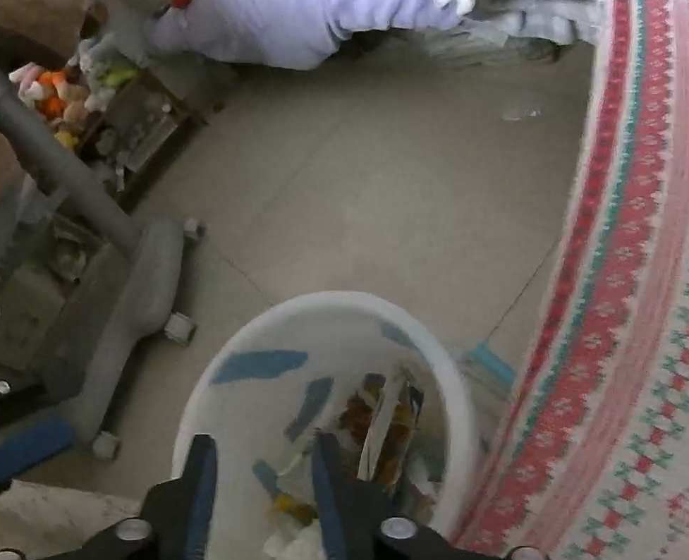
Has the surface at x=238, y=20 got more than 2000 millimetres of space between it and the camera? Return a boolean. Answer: false
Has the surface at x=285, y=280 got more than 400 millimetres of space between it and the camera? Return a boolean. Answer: true
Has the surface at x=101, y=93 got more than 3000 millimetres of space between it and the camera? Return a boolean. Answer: false
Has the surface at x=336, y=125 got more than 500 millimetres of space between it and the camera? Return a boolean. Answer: true
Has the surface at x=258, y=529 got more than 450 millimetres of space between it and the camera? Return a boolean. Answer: false
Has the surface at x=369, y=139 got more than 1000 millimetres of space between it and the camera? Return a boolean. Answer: false
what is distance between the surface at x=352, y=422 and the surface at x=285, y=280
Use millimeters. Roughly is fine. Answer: about 467 millimetres
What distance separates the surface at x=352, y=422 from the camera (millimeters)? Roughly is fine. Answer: about 324 millimetres
